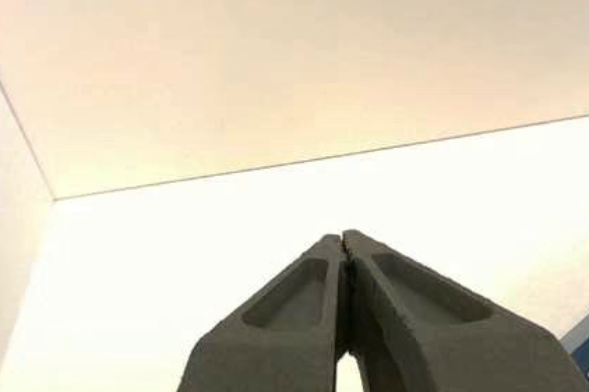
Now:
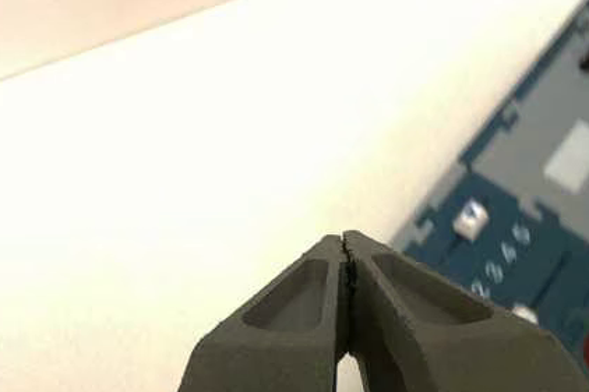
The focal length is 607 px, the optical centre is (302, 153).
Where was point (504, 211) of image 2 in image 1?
out of view
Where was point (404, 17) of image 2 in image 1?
[539, 186]
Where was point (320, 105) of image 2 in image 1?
[447, 252]
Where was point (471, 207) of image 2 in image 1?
out of view
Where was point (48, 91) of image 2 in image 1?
[192, 199]
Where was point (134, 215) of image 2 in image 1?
hidden
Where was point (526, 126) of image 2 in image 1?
out of view
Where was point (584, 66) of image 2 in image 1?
out of view
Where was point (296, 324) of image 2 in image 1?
on the gripper
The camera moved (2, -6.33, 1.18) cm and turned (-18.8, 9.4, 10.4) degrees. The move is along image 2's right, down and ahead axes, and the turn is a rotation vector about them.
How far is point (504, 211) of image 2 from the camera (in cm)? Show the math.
Match in image 1: out of view, so can't triangulate
Estimated depth ≈ 37.0 cm
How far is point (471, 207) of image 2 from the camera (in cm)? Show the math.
Match in image 1: out of view, so can't triangulate
Estimated depth ≈ 36.2 cm
